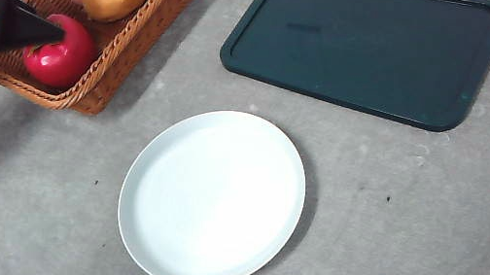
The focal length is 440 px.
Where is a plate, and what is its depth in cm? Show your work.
Pixel: (213, 196)
Edge pixels: (142, 268), (280, 130)
Size in pixels = √((280 - 142)² + (268 - 130)²) = 195 px
Real size ≈ 18.5 cm
Distance = focal length × real size / size in pixels = 440 × 18.5 / 195 = 41.7 cm
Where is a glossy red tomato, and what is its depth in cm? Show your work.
Pixel: (59, 63)
Edge pixels: (38, 80), (81, 25)
Size in pixels = √((81 - 38)² + (80 - 25)²) = 70 px
Real size ≈ 8.2 cm
Distance = focal length × real size / size in pixels = 440 × 8.2 / 70 = 51.5 cm
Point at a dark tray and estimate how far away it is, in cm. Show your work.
Pixel: (399, 52)
Edge pixels: (251, 5), (485, 71)
Size in pixels = √((485 - 251)² + (71 - 5)²) = 243 px
Real size ≈ 26.7 cm
Distance = focal length × real size / size in pixels = 440 × 26.7 / 243 = 48.3 cm
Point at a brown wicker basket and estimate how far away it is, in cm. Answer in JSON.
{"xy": [123, 39], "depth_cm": 48.1}
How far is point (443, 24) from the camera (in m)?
0.445
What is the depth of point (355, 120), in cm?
42.9
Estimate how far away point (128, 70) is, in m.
0.534
